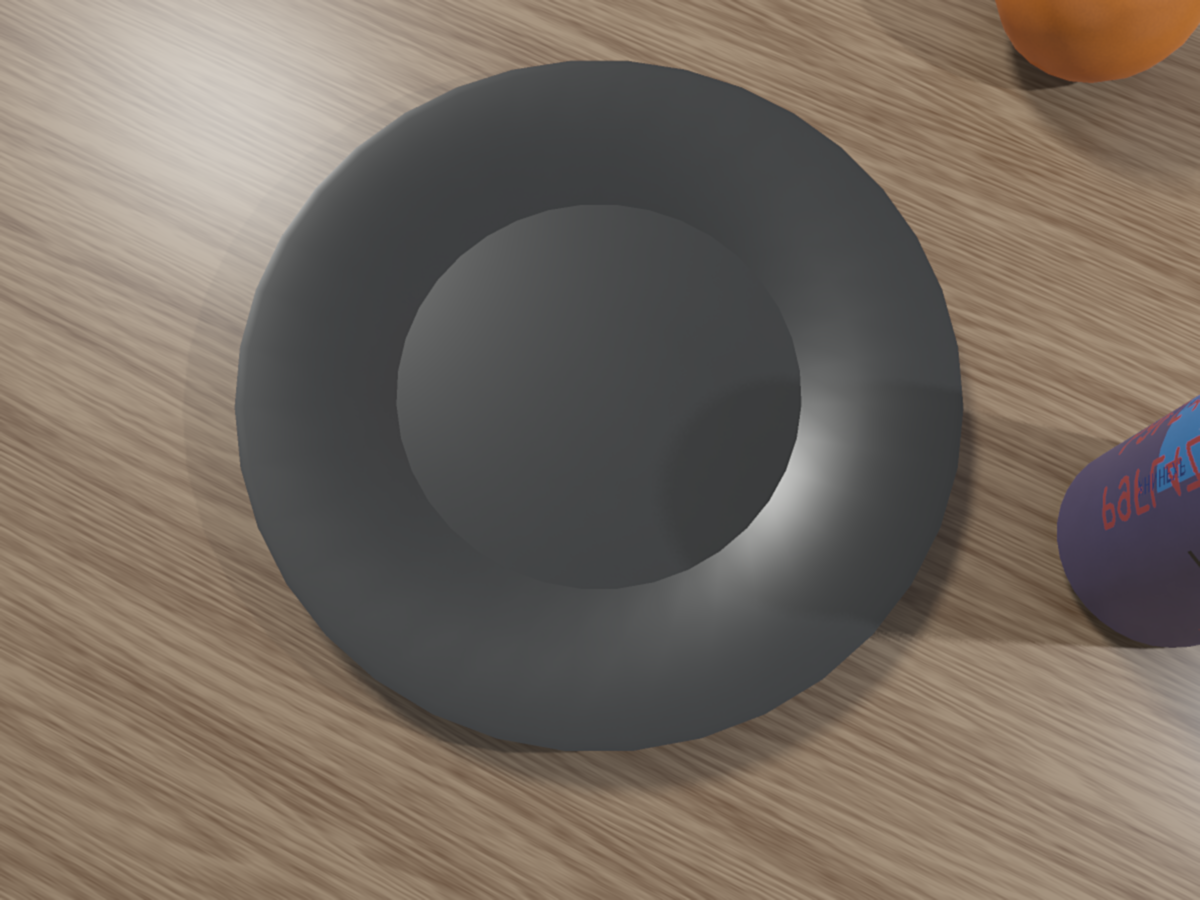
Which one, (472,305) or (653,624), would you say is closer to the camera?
(653,624)

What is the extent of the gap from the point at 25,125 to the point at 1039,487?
1.209 ft

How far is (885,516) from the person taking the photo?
35.2cm

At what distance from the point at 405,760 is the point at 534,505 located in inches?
3.42

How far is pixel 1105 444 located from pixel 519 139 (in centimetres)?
21.9

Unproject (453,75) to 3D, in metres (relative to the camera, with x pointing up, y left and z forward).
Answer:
(0.134, 0.052, 0.408)

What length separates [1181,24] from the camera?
1.189 feet

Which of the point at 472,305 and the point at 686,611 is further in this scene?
the point at 472,305

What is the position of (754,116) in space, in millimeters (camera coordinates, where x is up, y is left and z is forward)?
(113, -52, 387)

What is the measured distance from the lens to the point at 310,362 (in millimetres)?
367

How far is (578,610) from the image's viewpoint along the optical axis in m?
0.351

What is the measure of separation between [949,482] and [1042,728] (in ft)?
0.261

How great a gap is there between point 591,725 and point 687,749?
0.108 ft

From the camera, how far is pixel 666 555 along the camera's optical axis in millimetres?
358

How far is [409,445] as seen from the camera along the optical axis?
0.367 meters

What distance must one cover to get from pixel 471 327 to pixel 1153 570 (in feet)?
0.710

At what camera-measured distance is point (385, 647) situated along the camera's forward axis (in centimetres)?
34.0

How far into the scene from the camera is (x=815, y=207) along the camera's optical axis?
381mm

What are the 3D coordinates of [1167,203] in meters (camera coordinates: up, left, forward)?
(0.085, -0.196, 0.395)

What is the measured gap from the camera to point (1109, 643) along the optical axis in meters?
0.354
